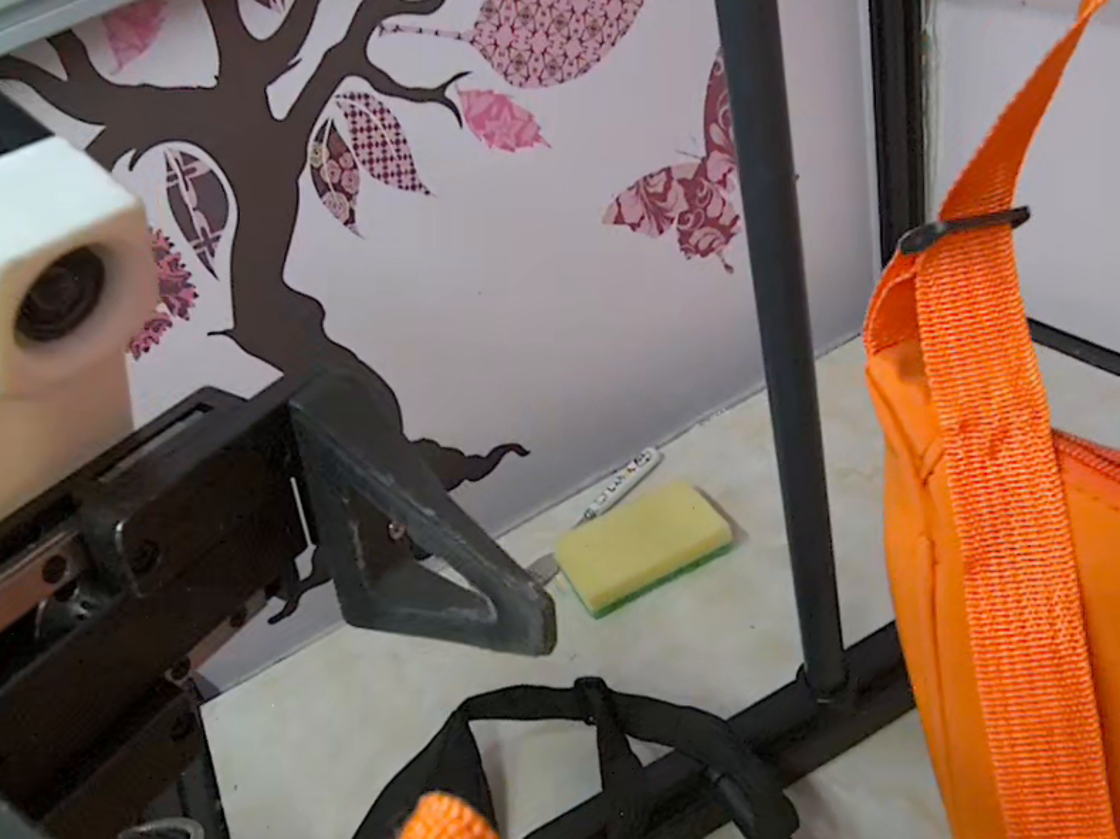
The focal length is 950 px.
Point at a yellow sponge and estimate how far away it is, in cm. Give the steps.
Pixel: (655, 538)
Opposite edges: (571, 581), (713, 506)
Apparent size = √((713 − 571)² + (581 − 506)²) = 161 px
Real size ≈ 11.8 cm
Distance = focal length × real size / apparent size = 950 × 11.8 / 161 = 69.6 cm
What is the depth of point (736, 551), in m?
0.689
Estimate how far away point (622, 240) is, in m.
0.784
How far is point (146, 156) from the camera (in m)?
0.614
